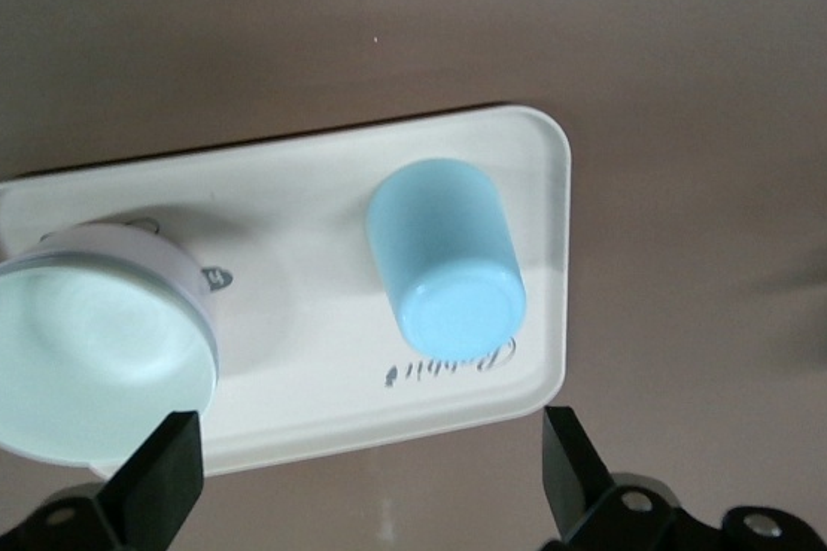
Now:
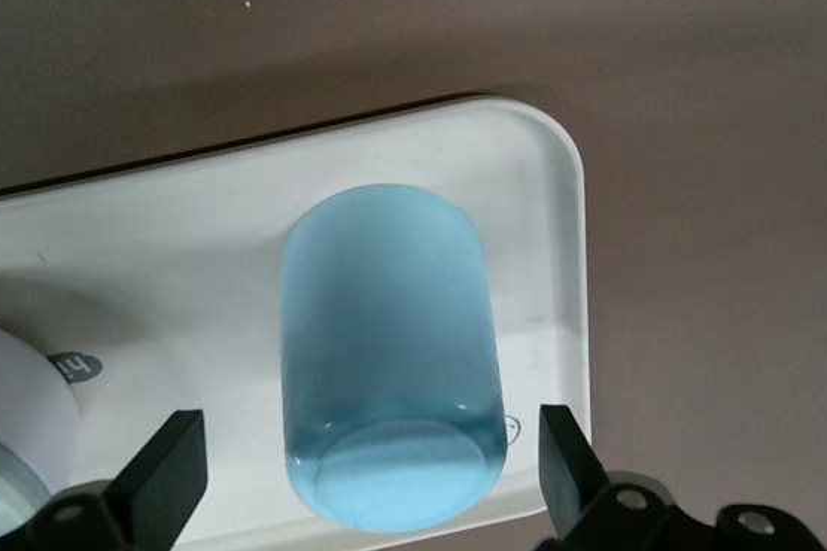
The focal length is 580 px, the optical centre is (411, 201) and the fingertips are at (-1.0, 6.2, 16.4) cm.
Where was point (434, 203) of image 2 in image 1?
[475, 172]
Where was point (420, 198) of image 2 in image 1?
[466, 168]
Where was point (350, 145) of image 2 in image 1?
[420, 132]
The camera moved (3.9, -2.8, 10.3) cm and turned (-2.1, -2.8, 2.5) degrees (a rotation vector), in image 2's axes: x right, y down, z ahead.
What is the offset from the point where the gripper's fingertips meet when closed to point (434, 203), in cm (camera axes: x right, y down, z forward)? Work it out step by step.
In image 1: (475, 172)
Lens distortion: small
With the camera's turn undone = (475, 172) rotated by (2.1, 2.8, -2.5) degrees = (502, 147)
Parallax in x = 502 − 434 = 68 px
Pixels from centre = 502 − 411 = 91 px
Depth = (focal length × move right − pixels from centre × move ahead) / parallax = (580 × 3.9 − 91 × 10.3) / 68 = (2262 − 937.3) / 68 = 1324.7 / 68 = 19.5 cm
Right of the camera = (x − centre x) × depth / focal length = (434 − 411) × 19.5 / 580 = 0.8 cm
Down from the camera = (y − centre y) × depth / focal length = (203 − 201) × 19.5 / 580 = 0.1 cm
Offset = (right, down, depth) − fingertips = (0.8, 0.1, 19.5) − (-1.0, 6.2, 16.4) = (1.8, -6.1, 3.1) cm
Would closing now pinch that exact spot? no
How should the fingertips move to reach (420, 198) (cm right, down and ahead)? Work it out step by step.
In image 1: (466, 168)
Lens distortion: small
With the camera's turn undone = (466, 168) rotated by (2.1, 2.8, -2.5) degrees = (493, 143)
Parallax in x = 493 − 420 = 73 px
Pixels from centre = 493 − 411 = 82 px
Depth = (focal length × move right − pixels from centre × move ahead) / parallax = (580 × 3.9 − 82 × 10.3) / 73 = (2262 − 844.6) / 73 = 1417.4 / 73 = 19.4 cm
Right of the camera = (x − centre x) × depth / focal length = (420 − 411) × 19.4 / 580 = 0.3 cm
Down from the camera = (y − centre y) × depth / focal length = (198 − 201) × 19.4 / 580 = -0.1 cm
Offset = (right, down, depth) − fingertips = (0.3, -0.1, 19.4) − (-1.0, 6.2, 16.4) = (1.3, -6.3, 3.0) cm
Would closing now pinch that exact spot? no
